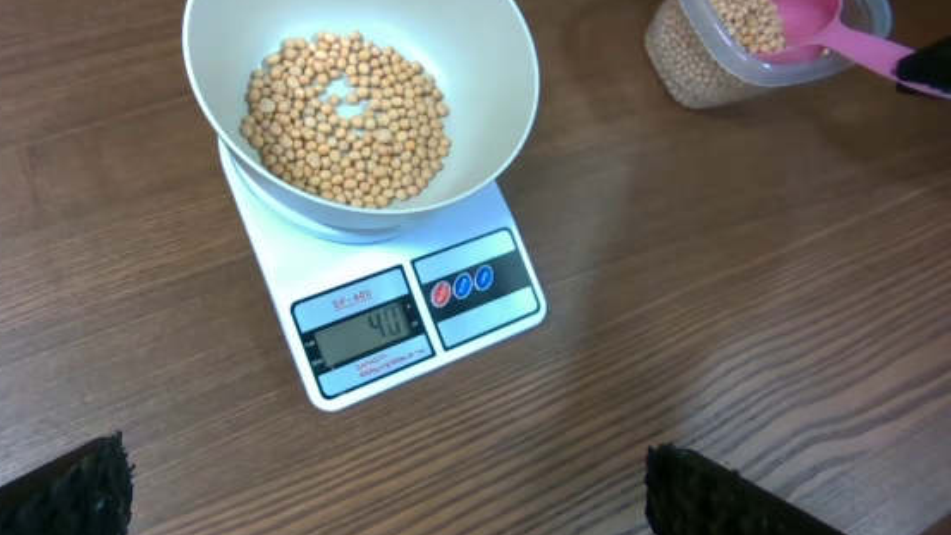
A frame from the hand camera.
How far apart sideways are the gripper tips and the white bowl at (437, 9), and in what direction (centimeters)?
right: 2.0
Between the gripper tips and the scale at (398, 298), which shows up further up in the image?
the scale at (398, 298)
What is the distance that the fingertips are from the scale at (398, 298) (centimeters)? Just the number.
22.1
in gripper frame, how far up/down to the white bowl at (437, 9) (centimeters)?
up: 6.8
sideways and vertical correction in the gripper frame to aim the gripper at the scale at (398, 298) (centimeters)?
left: 0.2, then down: 7.9
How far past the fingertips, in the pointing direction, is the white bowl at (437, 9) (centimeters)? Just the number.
27.7
